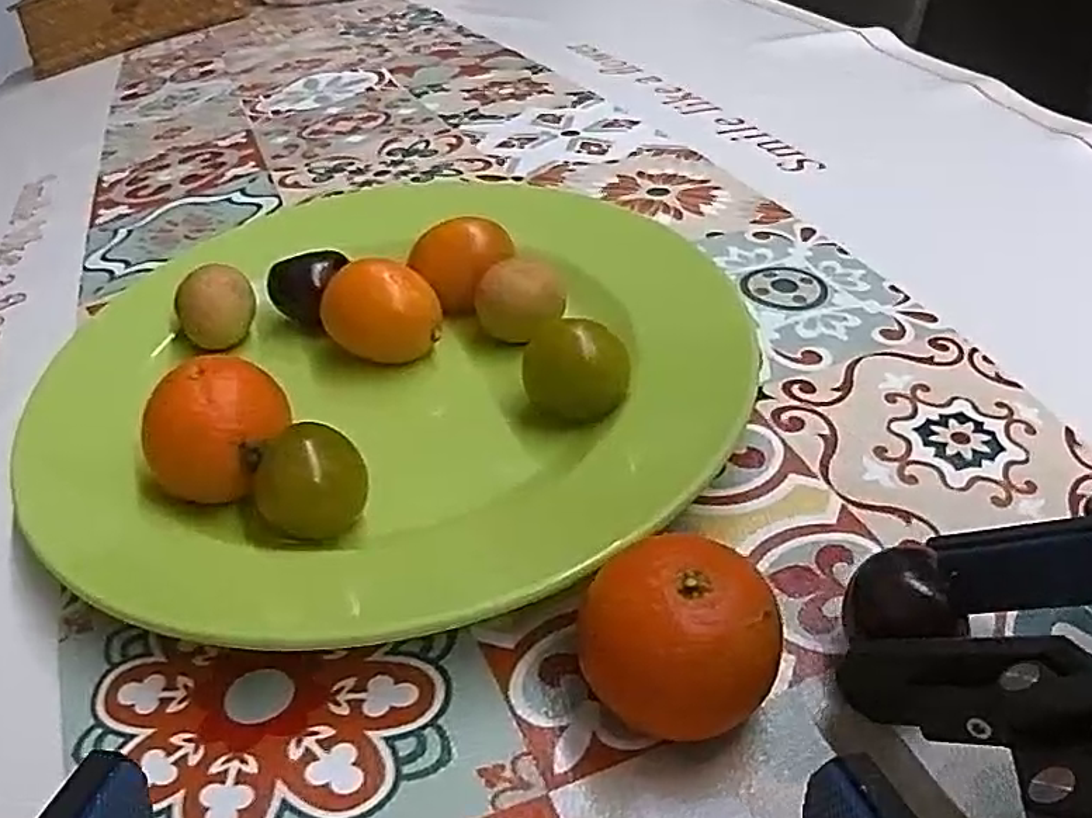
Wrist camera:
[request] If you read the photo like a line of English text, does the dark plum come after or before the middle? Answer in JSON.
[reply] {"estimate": "after"}
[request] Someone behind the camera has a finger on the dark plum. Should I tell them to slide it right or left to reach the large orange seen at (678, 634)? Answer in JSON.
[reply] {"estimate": "left"}
